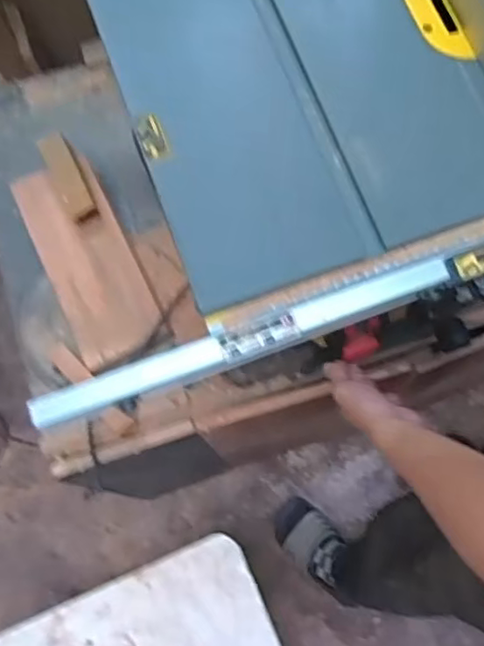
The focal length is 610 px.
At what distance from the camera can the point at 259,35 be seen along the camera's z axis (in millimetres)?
642

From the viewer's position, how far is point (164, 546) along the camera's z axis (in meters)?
1.34

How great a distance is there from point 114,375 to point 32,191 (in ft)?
1.62

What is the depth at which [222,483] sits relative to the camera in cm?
138.1

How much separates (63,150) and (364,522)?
0.95 meters

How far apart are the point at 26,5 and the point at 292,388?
0.94 m

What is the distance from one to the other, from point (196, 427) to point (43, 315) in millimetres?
280

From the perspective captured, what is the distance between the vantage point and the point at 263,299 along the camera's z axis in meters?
0.55

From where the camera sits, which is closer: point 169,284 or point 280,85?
point 280,85

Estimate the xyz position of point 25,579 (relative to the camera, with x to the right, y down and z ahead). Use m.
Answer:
(-0.473, 0.580, 1.385)

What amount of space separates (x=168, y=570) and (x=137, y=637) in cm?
10.3

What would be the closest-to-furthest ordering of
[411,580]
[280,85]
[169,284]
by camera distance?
[280,85]
[411,580]
[169,284]

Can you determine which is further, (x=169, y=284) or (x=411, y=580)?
(x=169, y=284)

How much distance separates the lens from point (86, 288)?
0.89 metres

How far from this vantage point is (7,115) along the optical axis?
100.0cm

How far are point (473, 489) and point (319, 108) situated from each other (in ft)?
1.27

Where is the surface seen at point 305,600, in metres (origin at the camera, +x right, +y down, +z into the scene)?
(0.143, 0.613, 1.287)

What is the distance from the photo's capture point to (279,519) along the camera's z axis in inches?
52.12

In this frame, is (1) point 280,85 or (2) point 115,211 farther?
(2) point 115,211

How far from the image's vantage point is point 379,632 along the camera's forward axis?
1.25 metres

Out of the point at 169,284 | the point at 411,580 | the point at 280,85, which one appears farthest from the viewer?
the point at 169,284

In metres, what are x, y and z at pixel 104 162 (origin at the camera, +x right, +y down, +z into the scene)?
(-0.201, -0.237, 0.982)

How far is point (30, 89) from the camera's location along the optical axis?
1060mm
